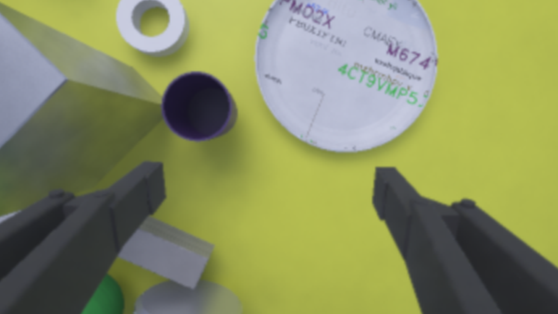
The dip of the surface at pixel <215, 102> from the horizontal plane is 0°.
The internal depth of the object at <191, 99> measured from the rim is 6.9 centimeters.
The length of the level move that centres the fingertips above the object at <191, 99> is 6.5 centimeters.
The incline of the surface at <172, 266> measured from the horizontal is 0°.
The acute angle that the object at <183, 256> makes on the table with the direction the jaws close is 24°.
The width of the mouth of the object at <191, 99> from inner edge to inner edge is 4.7 centimeters.
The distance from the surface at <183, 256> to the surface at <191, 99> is 13.6 centimeters.
